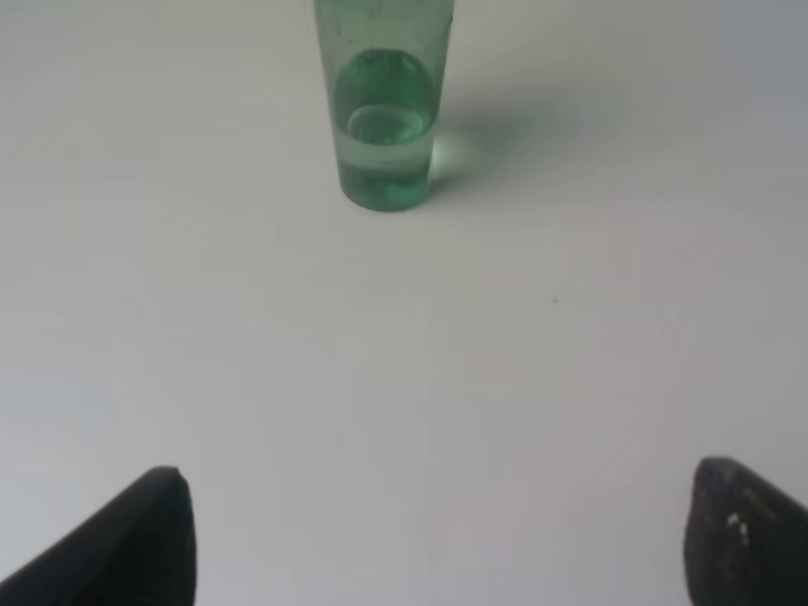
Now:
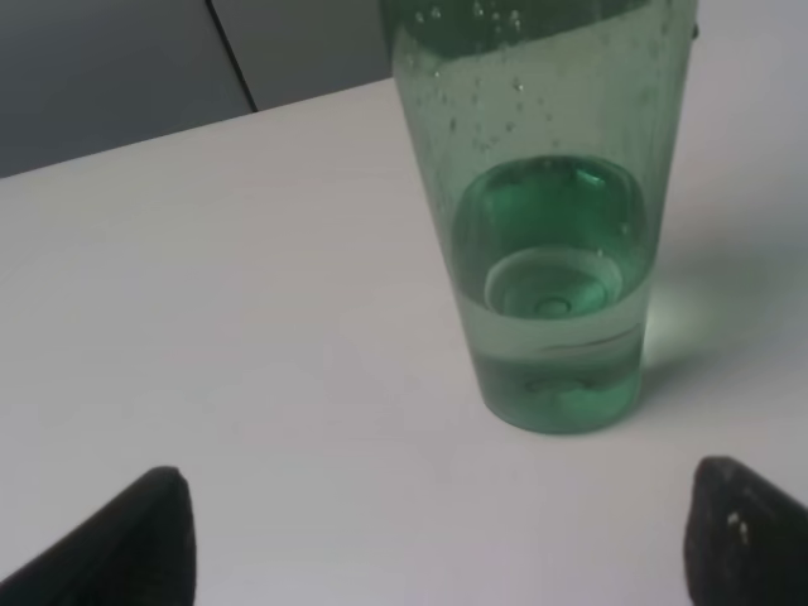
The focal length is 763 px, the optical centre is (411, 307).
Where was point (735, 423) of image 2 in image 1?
[475, 210]
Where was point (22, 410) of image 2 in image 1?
[32, 175]
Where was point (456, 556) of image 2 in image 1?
[323, 269]
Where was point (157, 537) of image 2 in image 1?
on the gripper
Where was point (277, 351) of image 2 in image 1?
[209, 151]
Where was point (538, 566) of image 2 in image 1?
[366, 275]
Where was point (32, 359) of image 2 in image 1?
[31, 141]
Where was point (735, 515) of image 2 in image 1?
on the gripper
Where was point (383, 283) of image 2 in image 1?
[279, 112]
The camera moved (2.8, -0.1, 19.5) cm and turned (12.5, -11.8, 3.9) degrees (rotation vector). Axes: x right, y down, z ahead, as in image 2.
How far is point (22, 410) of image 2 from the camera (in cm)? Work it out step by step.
Match in image 1: (32, 175)
Lens distortion: small
With the camera's turn undone = (32, 175) rotated by (-12.5, 11.8, -3.9) degrees = (213, 365)
Disparity in x = 213 - 22 = 191 px
Pixels from centre = 213 - 411 = -198 px
Depth = (focal length * move right - pixels from centre * move ahead) / disparity = (763 * 2.8 - (-198) * 19.5) / 191 = (2136.4 - (-3861)) / 191 = 5997.4 / 191 = 31.4 cm
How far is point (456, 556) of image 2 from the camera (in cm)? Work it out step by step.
Match in image 1: (323, 269)
Lens distortion: small
With the camera's turn undone = (323, 269) rotated by (-12.5, 11.8, -3.9) degrees = (484, 438)
Disparity in y = 438 - 556 = -118 px
Pixels from centre = 438 - 307 = 131 px
Depth = (focal length * move down - pixels from centre * move ahead) / disparity = (763 * (-0.1) - 131 * 19.5) / (-118) = (-76.3 - 2554.5) / (-118) = -2630.8 / (-118) = 22.3 cm
